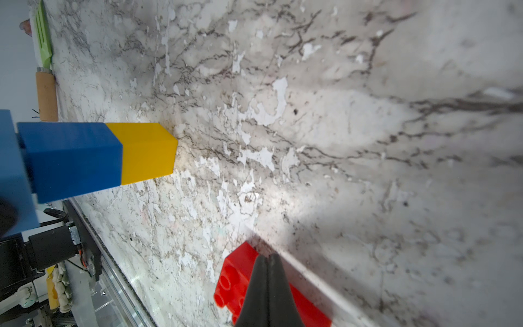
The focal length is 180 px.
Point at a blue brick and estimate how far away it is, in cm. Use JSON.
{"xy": [73, 151], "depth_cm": 9.9}
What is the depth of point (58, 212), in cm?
39.0
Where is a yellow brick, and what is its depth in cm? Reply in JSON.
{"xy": [149, 144], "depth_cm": 13.4}
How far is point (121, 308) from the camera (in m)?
0.306
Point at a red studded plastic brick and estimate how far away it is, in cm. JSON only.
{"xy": [238, 263], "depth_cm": 10.7}
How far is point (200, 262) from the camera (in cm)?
15.9
